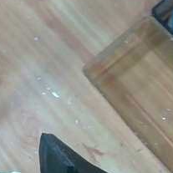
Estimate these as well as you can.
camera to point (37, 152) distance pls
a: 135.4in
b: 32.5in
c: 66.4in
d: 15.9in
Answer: d
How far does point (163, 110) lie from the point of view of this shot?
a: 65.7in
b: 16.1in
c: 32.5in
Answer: b
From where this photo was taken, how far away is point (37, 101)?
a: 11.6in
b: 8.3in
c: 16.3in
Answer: c
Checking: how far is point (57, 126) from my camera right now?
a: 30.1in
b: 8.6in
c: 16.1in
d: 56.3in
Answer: c
